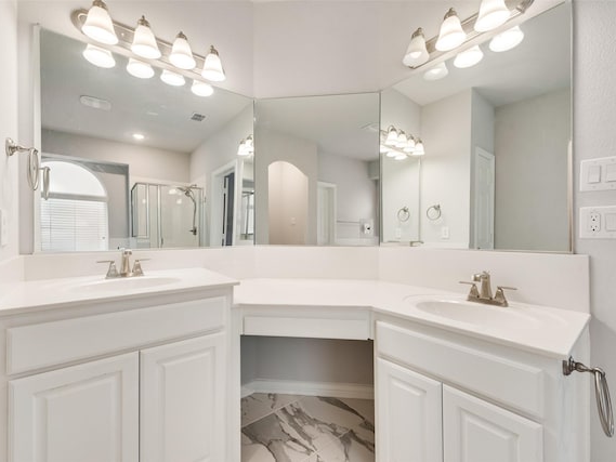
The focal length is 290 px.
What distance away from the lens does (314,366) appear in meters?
1.87

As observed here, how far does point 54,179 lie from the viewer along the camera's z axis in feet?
4.21

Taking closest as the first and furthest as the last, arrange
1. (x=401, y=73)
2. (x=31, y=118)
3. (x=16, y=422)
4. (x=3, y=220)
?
(x=16, y=422)
(x=3, y=220)
(x=31, y=118)
(x=401, y=73)

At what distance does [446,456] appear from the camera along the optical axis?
90cm

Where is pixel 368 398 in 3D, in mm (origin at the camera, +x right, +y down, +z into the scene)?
(381, 1055, 1804)

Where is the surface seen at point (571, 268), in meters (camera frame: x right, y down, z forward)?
(0.94, 0.13, 1.03)

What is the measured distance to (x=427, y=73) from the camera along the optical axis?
1.51m

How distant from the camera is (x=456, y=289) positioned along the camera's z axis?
1359mm

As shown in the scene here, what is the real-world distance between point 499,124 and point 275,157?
1183mm

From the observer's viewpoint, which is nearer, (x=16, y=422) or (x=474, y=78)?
(x=16, y=422)

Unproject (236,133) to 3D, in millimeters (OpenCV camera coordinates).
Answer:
(-454, -620, 1815)

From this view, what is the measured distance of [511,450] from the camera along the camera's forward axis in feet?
2.51

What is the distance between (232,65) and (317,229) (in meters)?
1.17

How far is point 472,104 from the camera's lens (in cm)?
136

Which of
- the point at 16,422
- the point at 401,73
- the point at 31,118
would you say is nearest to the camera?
the point at 16,422

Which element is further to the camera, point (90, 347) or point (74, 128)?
point (74, 128)

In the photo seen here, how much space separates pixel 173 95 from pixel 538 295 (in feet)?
6.52

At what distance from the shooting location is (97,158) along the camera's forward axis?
1387 mm

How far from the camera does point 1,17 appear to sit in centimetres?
99

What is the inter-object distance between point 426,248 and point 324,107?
3.42ft

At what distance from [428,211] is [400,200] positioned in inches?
7.3

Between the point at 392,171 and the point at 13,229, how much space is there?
1.77m
